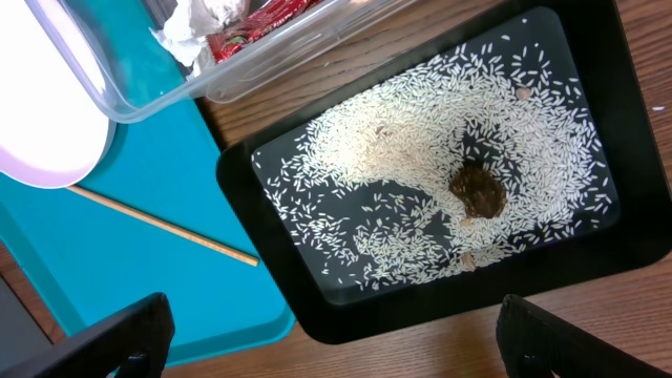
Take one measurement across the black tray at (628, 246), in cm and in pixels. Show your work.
True span ≈ 28.5 cm
Opposite edges: (245, 229), (646, 113)
Span in the image = √((646 − 245)² + (229 − 113)²) = 417 px
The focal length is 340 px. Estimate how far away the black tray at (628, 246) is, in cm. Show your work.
Distance from the camera = focal length × true span / span in the image = 340 × 28.5 / 417 = 23.2 cm
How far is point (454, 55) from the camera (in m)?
0.236
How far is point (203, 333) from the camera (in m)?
0.375
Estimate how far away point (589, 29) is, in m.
0.209
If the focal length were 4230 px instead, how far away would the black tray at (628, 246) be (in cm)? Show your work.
Distance from the camera = focal length × true span / span in the image = 4230 × 28.5 / 417 = 289.1 cm
